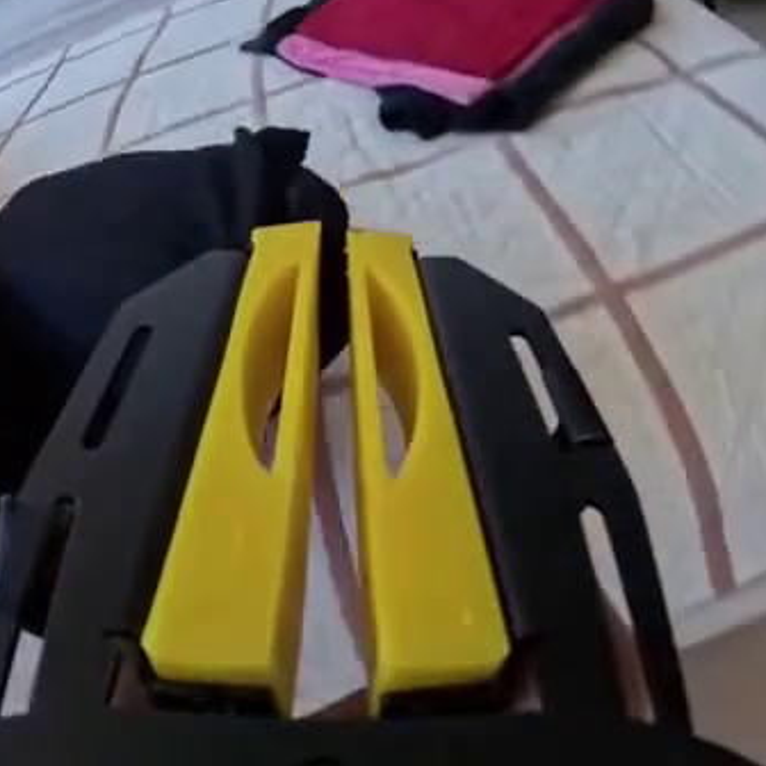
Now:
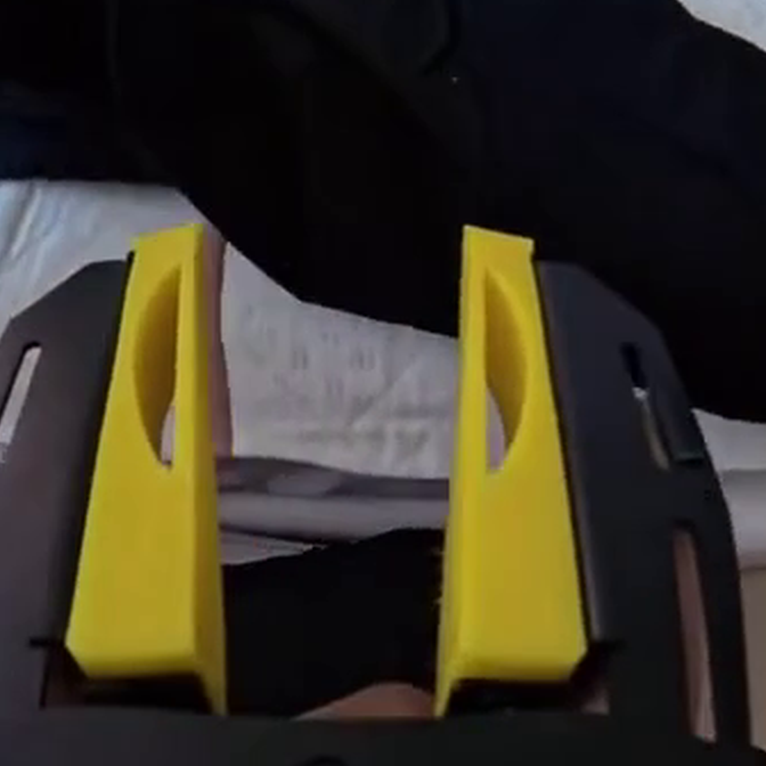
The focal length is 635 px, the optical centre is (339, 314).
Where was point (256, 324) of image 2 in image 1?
hidden
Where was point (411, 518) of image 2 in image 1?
hidden
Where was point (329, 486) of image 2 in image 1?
hidden
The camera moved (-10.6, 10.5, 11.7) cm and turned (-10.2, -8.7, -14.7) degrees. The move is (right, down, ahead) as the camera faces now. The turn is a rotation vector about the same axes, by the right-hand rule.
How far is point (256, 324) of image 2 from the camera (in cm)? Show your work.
Same point in image 1: hidden, so can't triangulate
Depth ≈ 28.4 cm
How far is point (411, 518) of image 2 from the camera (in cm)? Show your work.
Same point in image 1: hidden, so can't triangulate
Depth ≈ 31.6 cm
